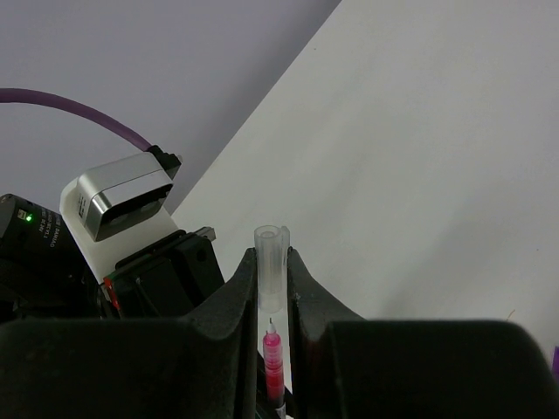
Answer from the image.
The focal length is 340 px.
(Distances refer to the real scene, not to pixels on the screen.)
[request] Next, the distance between the spot at (382, 99) and the spot at (95, 189). Reply in plain English.
[reply] I'd say 44.2 centimetres.
[request] What's the depth to the spot at (331, 16)? Reply in plain English.
[reply] Depth: 64.5 centimetres.
[request] Distance of the spot at (305, 21) from the lens? Reply in plain English.
[reply] It's 68.2 centimetres away.
